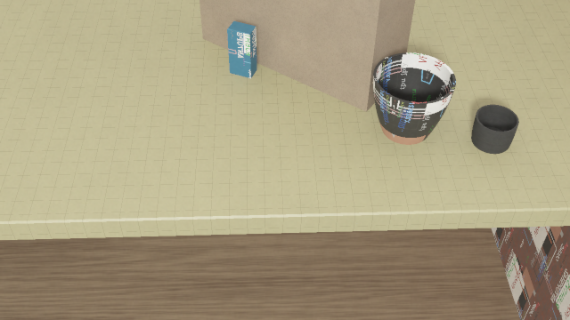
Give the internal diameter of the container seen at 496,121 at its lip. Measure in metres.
0.04 m
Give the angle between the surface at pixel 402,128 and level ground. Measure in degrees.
75 degrees
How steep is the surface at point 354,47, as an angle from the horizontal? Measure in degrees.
90 degrees
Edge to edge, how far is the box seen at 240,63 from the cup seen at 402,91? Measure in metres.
0.16 m
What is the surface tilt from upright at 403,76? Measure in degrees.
11 degrees
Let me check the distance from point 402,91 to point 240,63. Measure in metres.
0.20 m
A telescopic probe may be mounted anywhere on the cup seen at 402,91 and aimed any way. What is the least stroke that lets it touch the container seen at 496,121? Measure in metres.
0.03 m
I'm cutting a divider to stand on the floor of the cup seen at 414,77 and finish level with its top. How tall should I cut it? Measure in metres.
0.07 m
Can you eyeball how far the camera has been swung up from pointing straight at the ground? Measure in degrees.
45 degrees
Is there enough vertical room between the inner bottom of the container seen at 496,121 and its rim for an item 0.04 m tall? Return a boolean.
False
